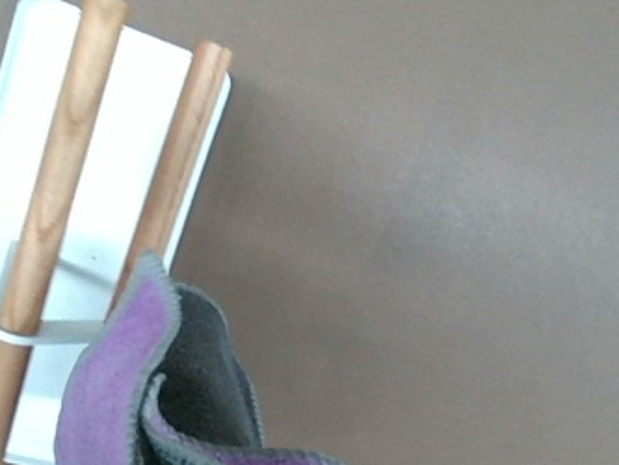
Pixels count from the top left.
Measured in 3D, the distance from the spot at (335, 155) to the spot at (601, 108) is 168 mm.
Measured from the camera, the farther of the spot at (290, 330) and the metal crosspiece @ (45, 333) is the spot at (290, 330).
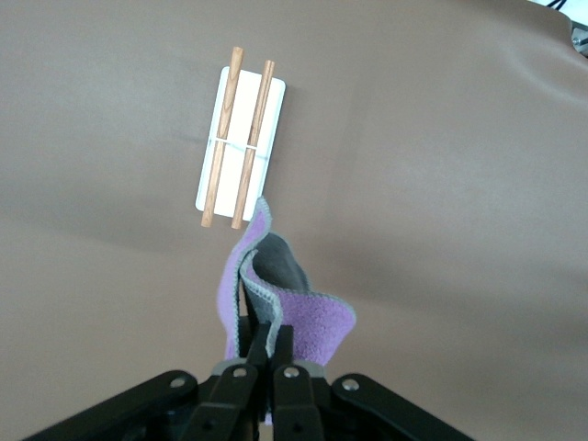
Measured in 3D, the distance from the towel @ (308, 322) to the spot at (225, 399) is 89 mm.
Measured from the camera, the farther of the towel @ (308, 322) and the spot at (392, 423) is the towel @ (308, 322).
